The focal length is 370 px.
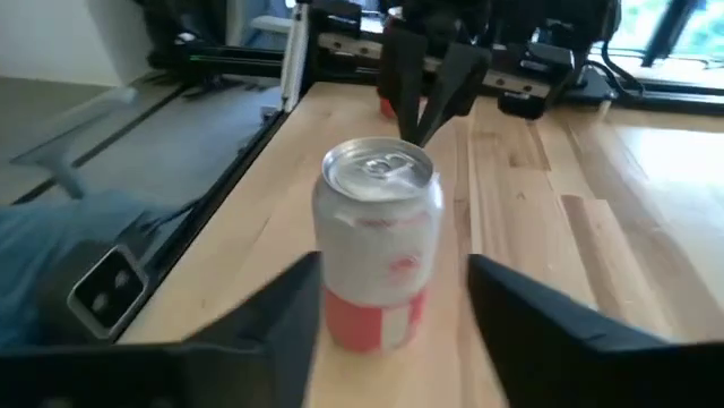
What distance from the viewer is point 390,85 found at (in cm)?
26.8

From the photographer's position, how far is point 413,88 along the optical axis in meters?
0.24

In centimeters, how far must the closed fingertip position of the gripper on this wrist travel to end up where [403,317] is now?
10.4

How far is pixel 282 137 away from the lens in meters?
0.44

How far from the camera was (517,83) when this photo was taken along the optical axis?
0.879ft

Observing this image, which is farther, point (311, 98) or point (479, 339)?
point (311, 98)

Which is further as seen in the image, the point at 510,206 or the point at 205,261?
the point at 510,206

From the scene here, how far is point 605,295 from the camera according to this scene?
0.27 metres

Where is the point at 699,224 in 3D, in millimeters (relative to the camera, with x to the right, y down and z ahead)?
(299, 18, 328)

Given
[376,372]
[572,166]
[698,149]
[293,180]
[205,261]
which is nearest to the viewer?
[376,372]

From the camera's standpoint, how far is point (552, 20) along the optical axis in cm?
46.7

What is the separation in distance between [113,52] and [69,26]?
24.4 cm

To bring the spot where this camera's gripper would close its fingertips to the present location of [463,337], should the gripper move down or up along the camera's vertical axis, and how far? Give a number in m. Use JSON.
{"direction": "down", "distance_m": 0.068}

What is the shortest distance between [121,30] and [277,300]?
296.8 cm

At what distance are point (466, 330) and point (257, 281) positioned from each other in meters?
0.15

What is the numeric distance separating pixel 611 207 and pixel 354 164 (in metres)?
0.30

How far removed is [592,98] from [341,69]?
35.8cm

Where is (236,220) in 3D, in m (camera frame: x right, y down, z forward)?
(-0.117, 0.014, 0.325)

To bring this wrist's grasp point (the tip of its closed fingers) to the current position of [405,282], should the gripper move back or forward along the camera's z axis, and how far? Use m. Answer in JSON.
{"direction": "forward", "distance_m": 0.070}

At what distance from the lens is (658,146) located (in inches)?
17.09

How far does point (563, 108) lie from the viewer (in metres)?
0.51

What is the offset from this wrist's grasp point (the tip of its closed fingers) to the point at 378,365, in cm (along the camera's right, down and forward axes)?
(-0.5, 8.0, 11.6)

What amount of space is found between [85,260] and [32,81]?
311.9 centimetres

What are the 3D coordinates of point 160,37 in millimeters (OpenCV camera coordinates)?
(-339, -271, 589)

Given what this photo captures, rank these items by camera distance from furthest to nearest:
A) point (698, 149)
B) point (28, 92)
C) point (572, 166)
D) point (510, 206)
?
point (28, 92) > point (698, 149) > point (572, 166) > point (510, 206)

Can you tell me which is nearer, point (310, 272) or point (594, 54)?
point (310, 272)

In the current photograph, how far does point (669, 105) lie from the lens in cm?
50.1
